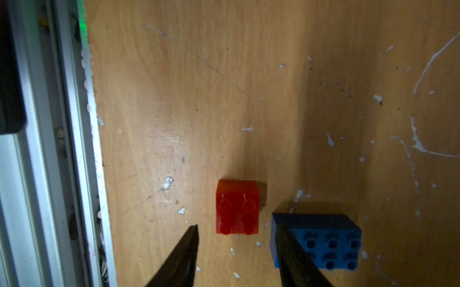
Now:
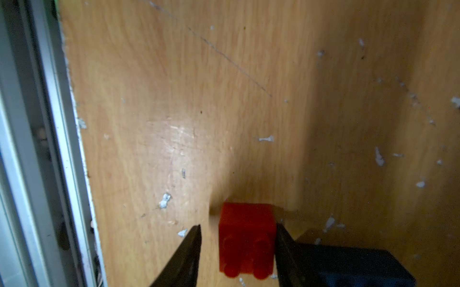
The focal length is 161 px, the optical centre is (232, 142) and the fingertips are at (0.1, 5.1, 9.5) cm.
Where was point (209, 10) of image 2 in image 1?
[201, 36]
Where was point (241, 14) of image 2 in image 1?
[225, 39]
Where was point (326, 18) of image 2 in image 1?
[284, 42]
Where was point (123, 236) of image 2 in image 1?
[130, 217]
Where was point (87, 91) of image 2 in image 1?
[106, 96]
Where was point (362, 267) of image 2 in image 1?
[324, 224]
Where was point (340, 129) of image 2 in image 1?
[300, 119]
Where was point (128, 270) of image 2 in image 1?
[134, 249]
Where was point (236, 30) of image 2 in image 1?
[221, 50]
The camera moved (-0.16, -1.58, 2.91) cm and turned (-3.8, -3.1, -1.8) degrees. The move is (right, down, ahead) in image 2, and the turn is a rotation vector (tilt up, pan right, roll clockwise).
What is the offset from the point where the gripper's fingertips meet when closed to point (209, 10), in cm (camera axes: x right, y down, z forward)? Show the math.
Same point in image 1: (201, 36)
Lens distortion: small, but non-square pixels can throw off triangulation
Depth by eye ≈ 8.4 cm
Right of the camera ≈ -1.2 cm
Down from the camera ≈ -6.4 cm
Offset = (right, down, depth) − fingertips = (-1.2, -6.4, 8.4) − (0.1, 5.1, 9.5) = (-1.3, -11.5, -1.1) cm
Would the fingertips close on that exact spot? no
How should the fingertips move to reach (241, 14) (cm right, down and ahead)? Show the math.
Same point in image 1: (225, 39)
Lens distortion: small
Corrected for the turn = (225, 39) rotated by (3.8, 3.1, 1.8) degrees = (237, 23)
Shift in y = 23 − 14 = 9 px, too small to triangulate
Depth by eye ≈ 8.3 cm
Right of the camera ≈ 0.4 cm
Down from the camera ≈ -6.1 cm
Offset = (right, down, depth) − fingertips = (0.4, -6.1, 8.3) − (0.1, 5.1, 9.5) = (0.3, -11.2, -1.2) cm
Would the fingertips close on that exact spot? no
